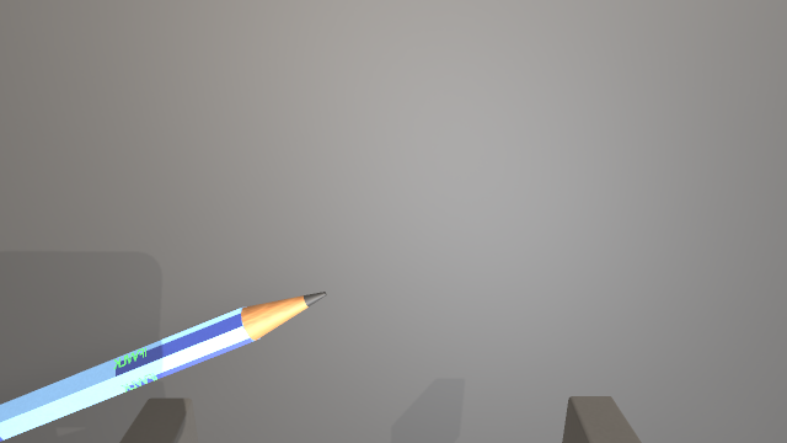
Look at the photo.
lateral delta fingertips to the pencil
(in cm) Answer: left: 6.0 centimetres
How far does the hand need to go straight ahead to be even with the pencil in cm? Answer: 3.3 centimetres
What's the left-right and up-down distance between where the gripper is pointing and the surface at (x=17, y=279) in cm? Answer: left: 9.3 centimetres, then up: 1.6 centimetres
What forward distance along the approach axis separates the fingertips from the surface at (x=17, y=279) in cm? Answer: 4.1 centimetres
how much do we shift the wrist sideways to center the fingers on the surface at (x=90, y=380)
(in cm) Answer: left: 7.7 centimetres
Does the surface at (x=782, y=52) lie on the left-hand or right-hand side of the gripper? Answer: right
